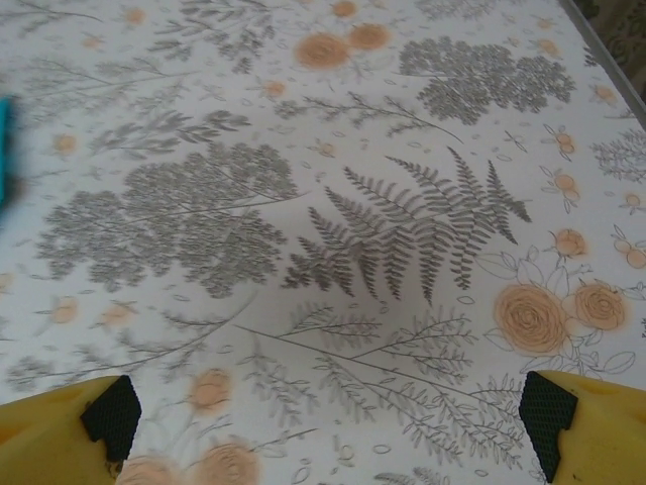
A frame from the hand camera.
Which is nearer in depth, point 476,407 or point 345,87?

point 476,407

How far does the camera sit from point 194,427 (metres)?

0.190

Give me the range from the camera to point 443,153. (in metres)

0.264

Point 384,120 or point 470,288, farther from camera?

point 384,120

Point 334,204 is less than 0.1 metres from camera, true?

no

